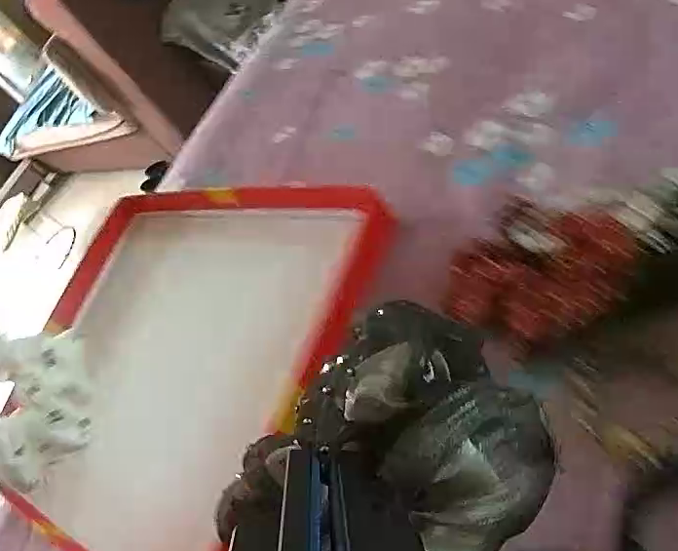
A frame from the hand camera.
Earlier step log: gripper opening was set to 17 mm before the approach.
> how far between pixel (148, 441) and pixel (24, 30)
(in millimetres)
3788 millimetres
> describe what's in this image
A wrist-camera view of a bed with a pink floral sheet, showing a red-rimmed white box or tray, a dark shiny scrunched fabric item by the gripper, and blurry red and pale fabric pieces to the sides.
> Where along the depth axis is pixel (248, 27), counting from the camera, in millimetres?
1607 millimetres
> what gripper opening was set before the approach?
It was set to 17 mm.
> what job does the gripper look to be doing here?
Probably sorting fabric hair accessories into a box
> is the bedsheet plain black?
No, it's pink with flowers.
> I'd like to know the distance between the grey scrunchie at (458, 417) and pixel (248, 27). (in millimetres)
1687 millimetres
